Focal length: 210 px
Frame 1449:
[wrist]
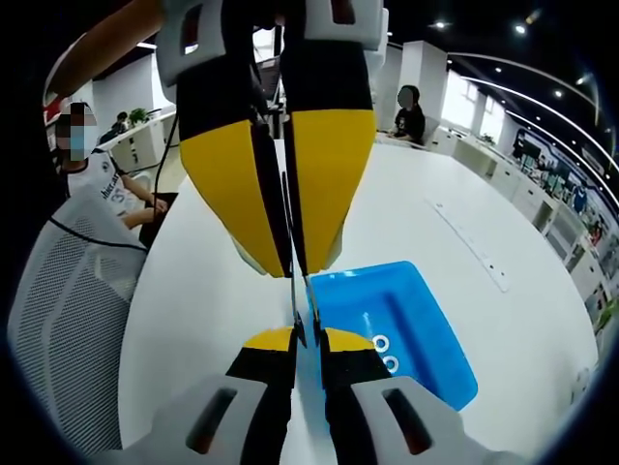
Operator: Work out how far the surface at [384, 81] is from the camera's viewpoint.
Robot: 3082 mm
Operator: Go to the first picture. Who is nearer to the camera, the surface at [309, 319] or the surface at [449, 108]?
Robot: the surface at [309, 319]
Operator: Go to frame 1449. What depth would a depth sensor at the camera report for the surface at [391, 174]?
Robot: 522 mm
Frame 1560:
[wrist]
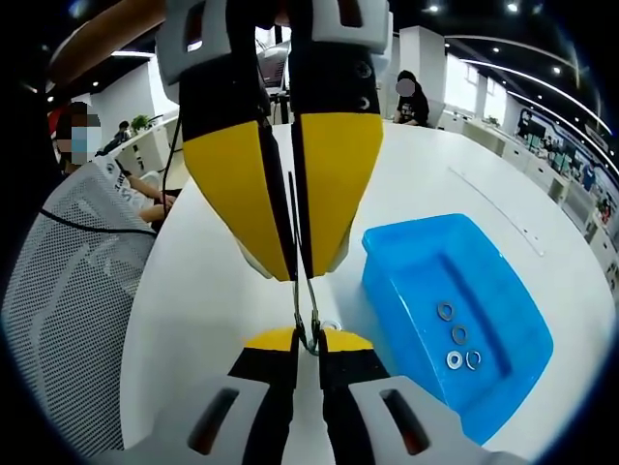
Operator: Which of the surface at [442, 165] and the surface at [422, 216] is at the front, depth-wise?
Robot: the surface at [422, 216]
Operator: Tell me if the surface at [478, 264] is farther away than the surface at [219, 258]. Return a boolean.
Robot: false
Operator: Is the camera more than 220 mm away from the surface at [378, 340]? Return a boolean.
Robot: false
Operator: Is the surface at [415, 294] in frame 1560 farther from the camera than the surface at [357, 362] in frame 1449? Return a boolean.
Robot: true
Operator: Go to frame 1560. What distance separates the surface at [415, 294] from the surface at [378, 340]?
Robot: 55 mm
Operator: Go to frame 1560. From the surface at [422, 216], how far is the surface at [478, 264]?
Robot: 115 mm
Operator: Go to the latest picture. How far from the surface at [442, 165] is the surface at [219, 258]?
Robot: 486 mm
